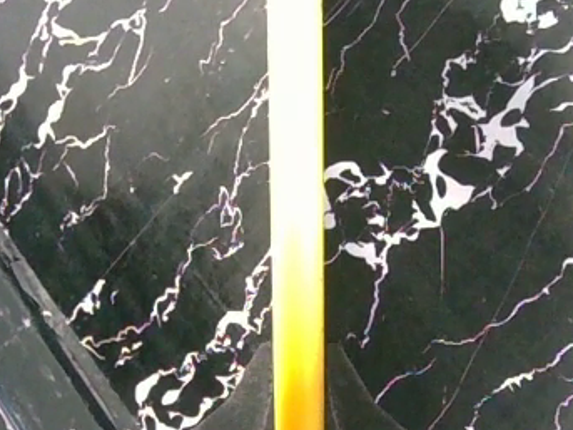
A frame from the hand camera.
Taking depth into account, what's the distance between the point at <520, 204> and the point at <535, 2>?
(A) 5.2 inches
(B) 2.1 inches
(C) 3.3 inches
(C) 3.3 inches
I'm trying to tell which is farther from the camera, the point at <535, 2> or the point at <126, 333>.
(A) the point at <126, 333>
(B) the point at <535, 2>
(A) the point at <126, 333>
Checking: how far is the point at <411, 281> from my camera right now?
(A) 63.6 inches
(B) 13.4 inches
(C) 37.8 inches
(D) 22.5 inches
(B) 13.4 inches
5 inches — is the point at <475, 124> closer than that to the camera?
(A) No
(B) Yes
(A) No
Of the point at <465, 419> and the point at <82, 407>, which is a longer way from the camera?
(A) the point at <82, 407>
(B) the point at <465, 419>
(A) the point at <82, 407>
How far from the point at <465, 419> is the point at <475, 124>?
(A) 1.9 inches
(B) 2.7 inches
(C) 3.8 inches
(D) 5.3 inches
(D) 5.3 inches
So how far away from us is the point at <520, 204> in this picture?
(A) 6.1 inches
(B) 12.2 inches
(B) 12.2 inches
